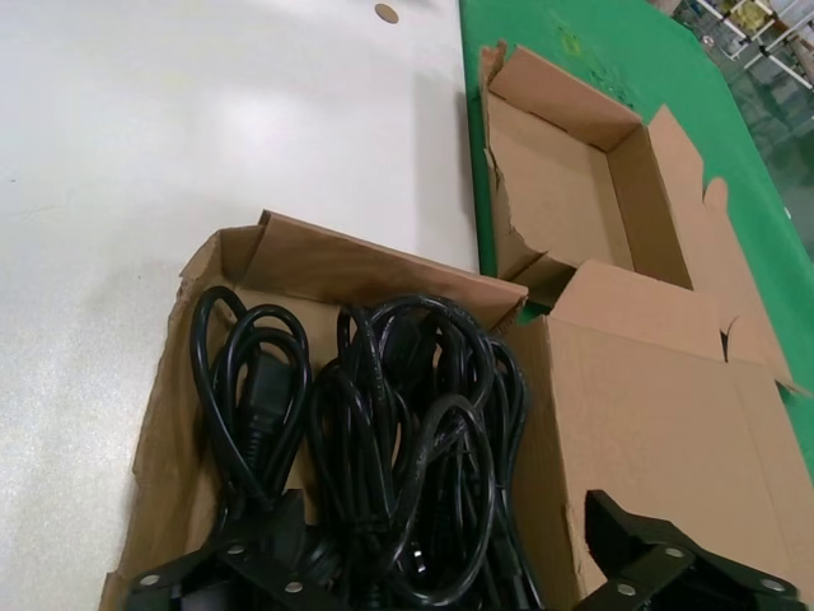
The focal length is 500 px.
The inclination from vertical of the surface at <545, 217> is 89 degrees.
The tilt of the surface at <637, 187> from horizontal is 83 degrees.
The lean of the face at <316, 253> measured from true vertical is 10 degrees.
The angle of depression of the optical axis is 52 degrees.
